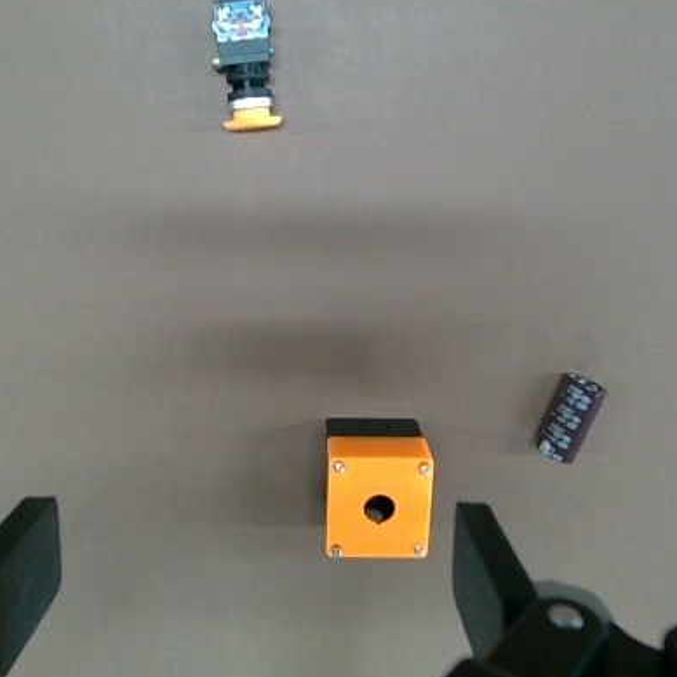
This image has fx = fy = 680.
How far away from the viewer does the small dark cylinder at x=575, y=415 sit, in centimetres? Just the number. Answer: 49.2
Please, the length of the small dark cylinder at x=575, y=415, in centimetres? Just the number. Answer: 6.6
